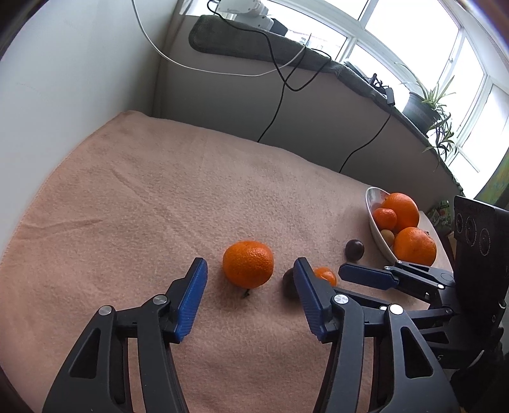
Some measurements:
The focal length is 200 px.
For a two-finger grasp, how wide is the orange at (248, 264)? A rough figure will do.
=> 37 millimeters
ok so the orange at (248, 264) and the peach towel at (159, 197), which one is further away from the camera in this shot
=> the peach towel
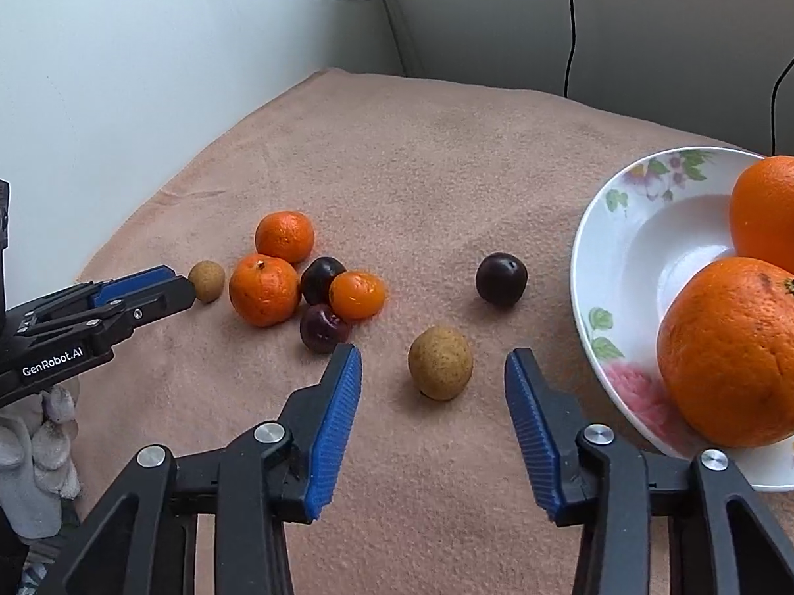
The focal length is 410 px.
For a two-finger grasp, how wide is the lone plum at (500, 280)? A rough figure will do.
=> 24 millimeters
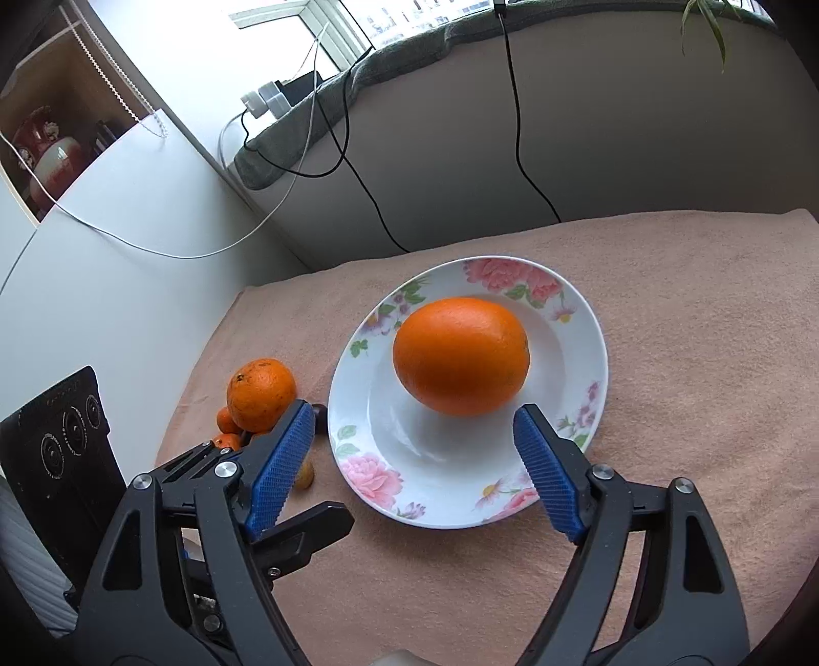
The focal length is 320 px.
For a two-finger grasp, how wide is the large orange at (461, 356)? A rough figure will do.
=> 73 millimeters
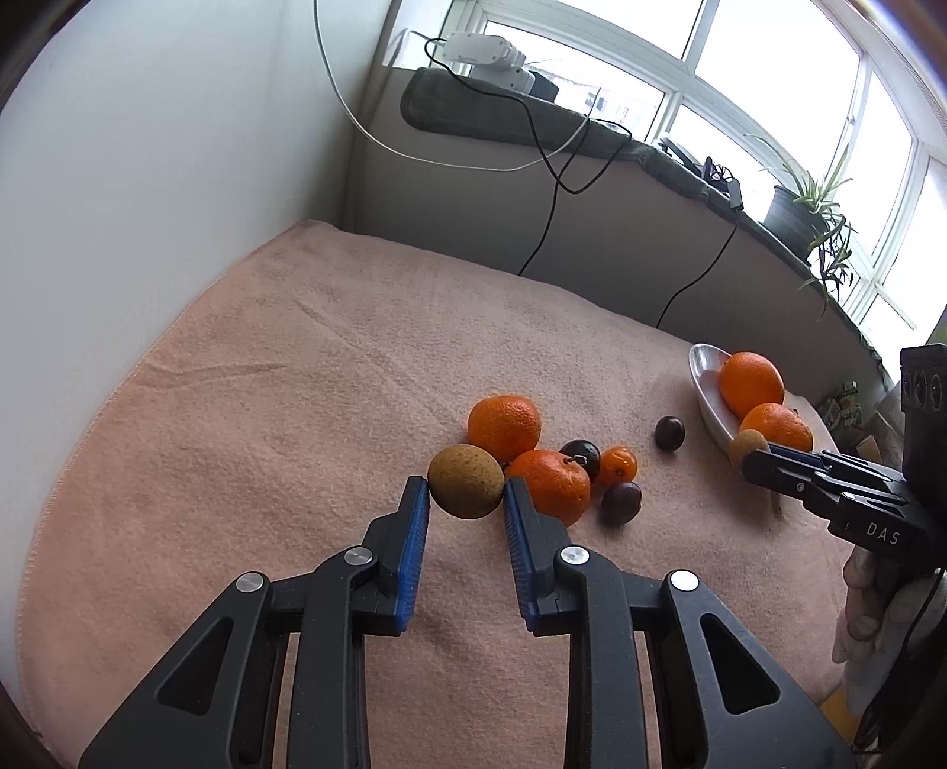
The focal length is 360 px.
For a two-finger grasp, how wide is the round brown fruit at (466, 474)? A rough figure will do.
=> 24 millimeters
